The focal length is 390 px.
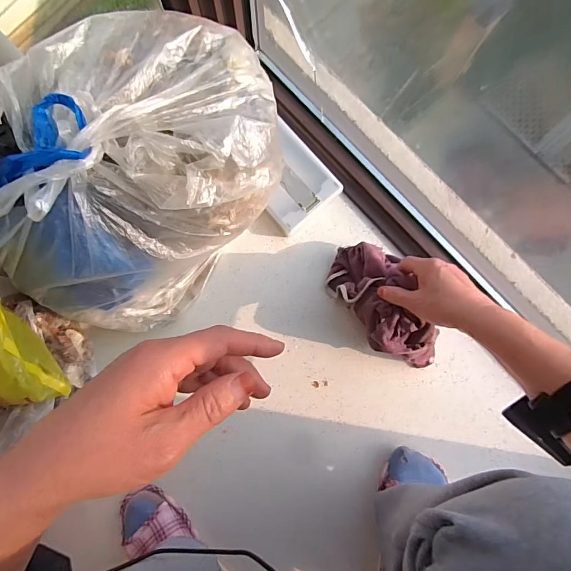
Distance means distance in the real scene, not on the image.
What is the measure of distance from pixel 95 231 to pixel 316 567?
1.880 ft

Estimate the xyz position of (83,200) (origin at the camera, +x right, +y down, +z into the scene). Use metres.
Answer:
(-0.208, -0.086, 0.390)

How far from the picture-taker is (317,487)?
0.595m

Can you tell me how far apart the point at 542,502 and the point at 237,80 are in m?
0.464

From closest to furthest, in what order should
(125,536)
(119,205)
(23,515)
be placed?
1. (23,515)
2. (119,205)
3. (125,536)

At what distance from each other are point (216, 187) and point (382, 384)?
38.6cm

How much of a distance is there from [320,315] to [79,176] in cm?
38.5

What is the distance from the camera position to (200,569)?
0.492 m

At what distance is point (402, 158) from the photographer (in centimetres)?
66.5

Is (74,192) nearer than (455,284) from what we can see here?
Yes

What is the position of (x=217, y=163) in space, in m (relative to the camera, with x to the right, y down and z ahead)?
(-0.069, -0.120, 0.395)

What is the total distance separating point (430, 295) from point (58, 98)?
0.444 meters

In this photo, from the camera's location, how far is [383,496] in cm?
54.3

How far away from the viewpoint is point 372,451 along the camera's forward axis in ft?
1.964

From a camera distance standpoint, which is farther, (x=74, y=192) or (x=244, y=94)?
(x=244, y=94)

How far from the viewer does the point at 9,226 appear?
15.06 inches

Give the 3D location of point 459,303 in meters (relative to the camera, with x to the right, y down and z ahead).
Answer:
(0.182, 0.021, 0.446)

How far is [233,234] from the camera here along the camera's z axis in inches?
18.91

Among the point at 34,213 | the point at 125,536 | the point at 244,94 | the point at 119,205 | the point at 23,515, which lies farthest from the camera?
the point at 125,536

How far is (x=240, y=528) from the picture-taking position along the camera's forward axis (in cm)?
59.1

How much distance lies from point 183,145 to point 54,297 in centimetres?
26.8

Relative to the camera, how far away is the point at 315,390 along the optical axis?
60.9 cm
